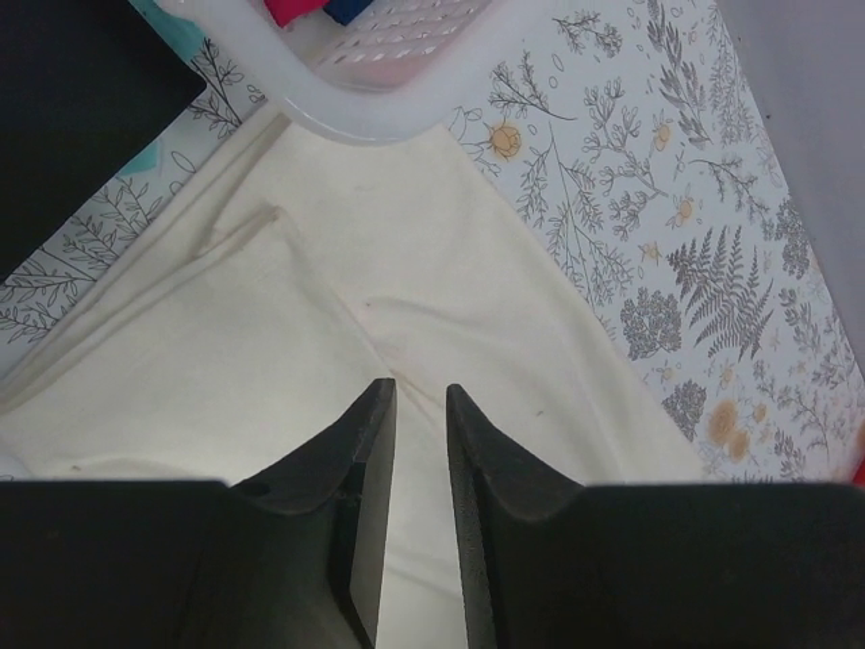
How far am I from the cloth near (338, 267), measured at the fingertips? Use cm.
~12.5cm

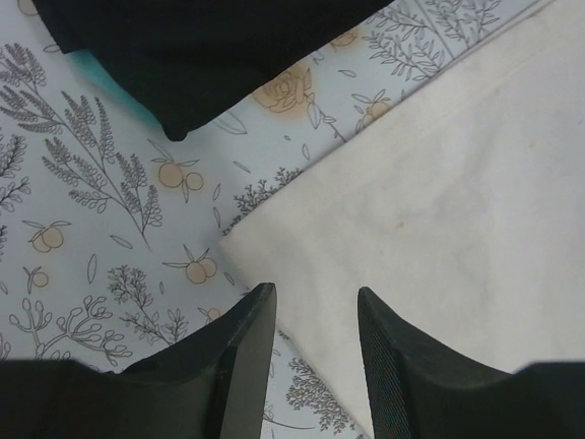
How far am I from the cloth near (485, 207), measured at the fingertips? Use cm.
~12.0cm

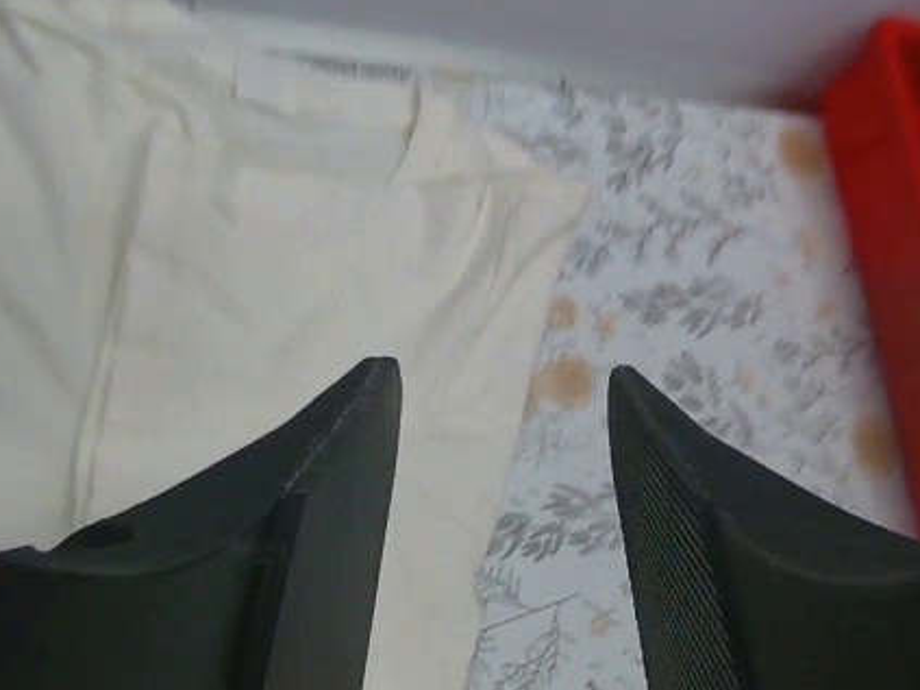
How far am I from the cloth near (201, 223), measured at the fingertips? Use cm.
~28.9cm

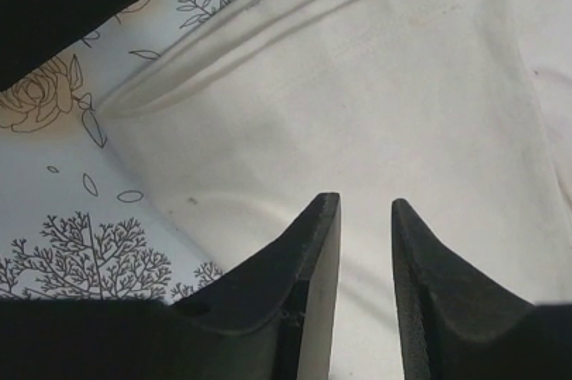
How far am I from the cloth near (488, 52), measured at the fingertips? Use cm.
~10.2cm

